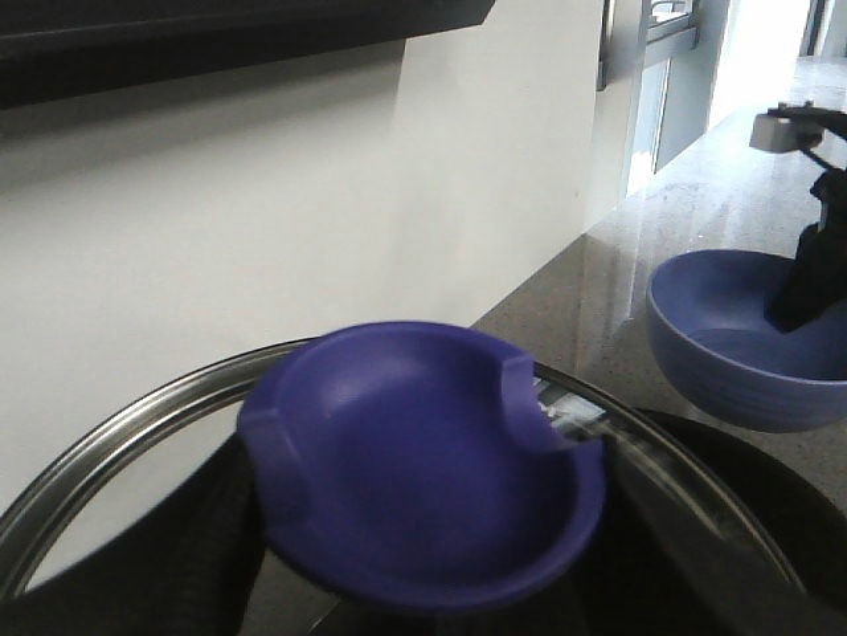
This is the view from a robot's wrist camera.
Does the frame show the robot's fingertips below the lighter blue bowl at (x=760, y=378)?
Yes.

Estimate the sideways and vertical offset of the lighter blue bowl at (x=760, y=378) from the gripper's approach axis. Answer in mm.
Move the gripper 181 millimeters to the right and 93 millimeters down.

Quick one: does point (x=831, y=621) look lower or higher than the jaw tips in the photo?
In the photo, point (x=831, y=621) appears lower than the jaw tips.

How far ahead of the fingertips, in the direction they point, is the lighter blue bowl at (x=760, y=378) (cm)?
21 centimeters.

